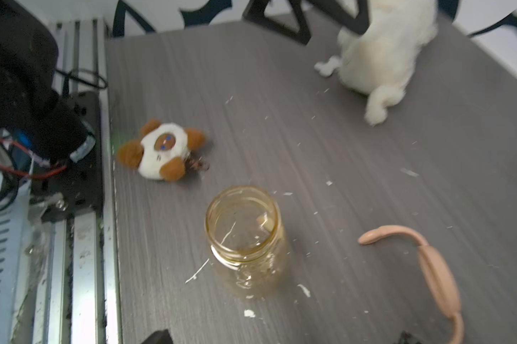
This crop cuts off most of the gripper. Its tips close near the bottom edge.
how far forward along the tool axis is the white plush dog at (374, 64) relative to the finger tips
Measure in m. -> 0.313
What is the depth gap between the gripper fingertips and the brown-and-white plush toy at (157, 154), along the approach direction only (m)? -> 0.211
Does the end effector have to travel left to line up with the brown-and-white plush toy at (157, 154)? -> yes
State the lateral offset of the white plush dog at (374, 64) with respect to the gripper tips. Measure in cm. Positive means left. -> -11.4
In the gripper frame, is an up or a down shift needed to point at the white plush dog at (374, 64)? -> up
